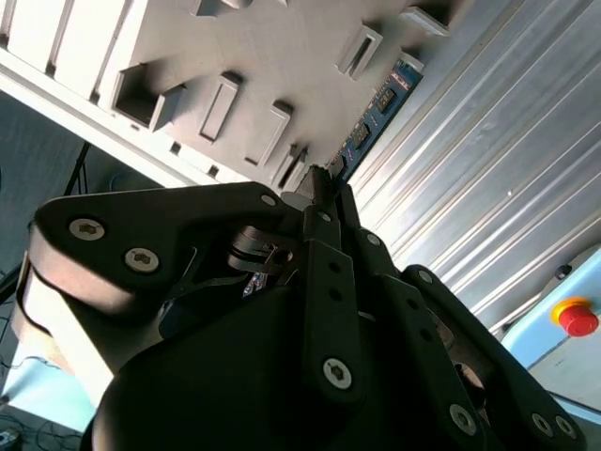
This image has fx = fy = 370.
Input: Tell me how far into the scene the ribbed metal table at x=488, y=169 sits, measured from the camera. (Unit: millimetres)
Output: It's roughly 331 mm from the lens.
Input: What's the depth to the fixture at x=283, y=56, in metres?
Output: Looks like 0.291 m.
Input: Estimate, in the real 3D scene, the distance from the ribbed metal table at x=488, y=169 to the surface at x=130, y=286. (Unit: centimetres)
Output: approx 33.5 cm
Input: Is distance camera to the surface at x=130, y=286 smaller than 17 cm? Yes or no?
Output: Yes.
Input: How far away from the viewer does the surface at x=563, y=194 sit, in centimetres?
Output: That's 33.9 cm.
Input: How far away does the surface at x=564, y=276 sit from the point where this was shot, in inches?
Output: About 13.7 in from the camera.
